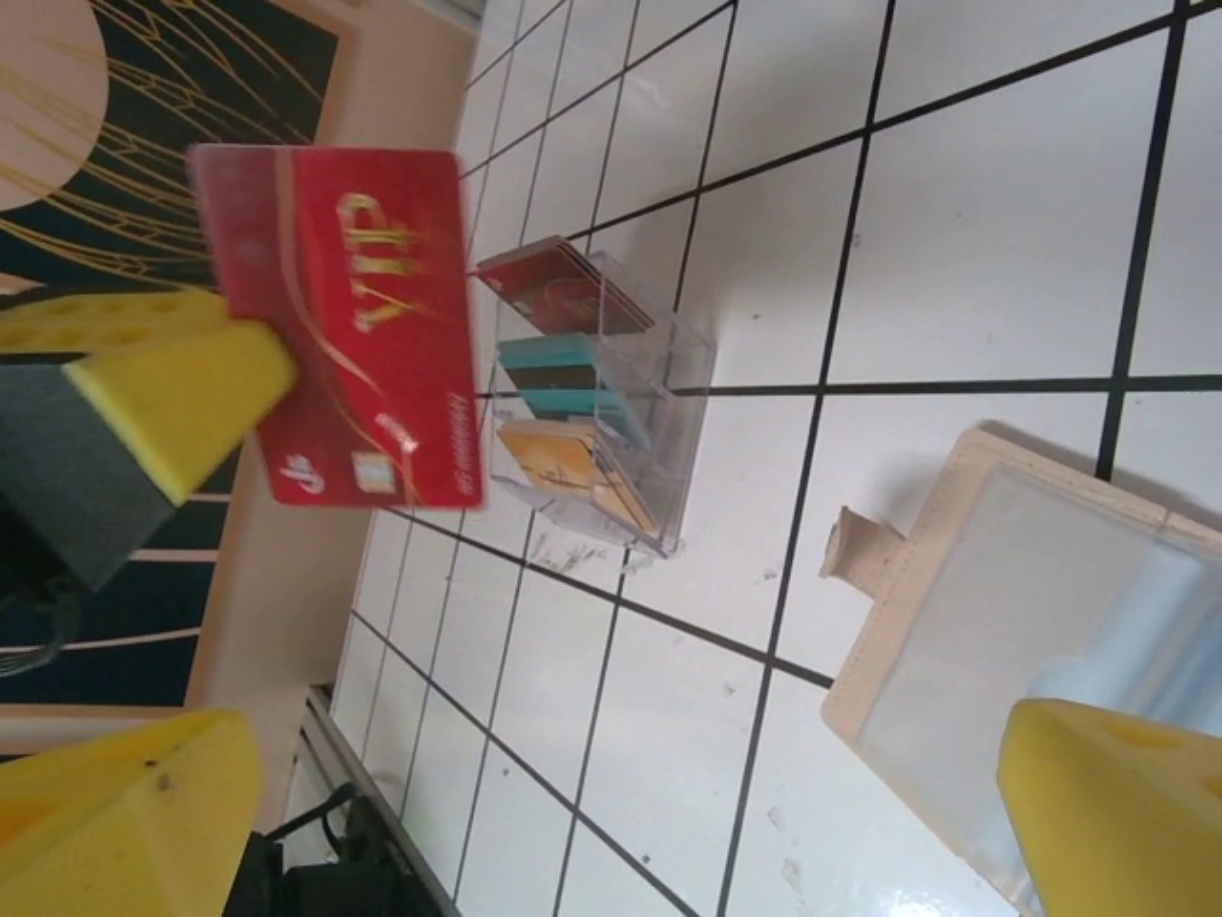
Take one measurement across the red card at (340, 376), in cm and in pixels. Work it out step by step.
Real span ≈ 8.3 cm
Edges: (322, 148), (351, 508)
Apparent span = sqrt((351 - 322)^2 + (508 - 148)^2) = 361 px
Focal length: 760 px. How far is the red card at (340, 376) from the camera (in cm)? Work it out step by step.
Depth = focal length * real span / apparent span = 760 * 8.3 / 361 = 17.5 cm
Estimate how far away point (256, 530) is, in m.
0.698
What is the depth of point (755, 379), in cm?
30.6
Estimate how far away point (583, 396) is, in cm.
32.1
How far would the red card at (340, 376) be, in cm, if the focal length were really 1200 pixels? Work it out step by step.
Depth = focal length * real span / apparent span = 1200 * 8.3 / 361 = 27.6 cm
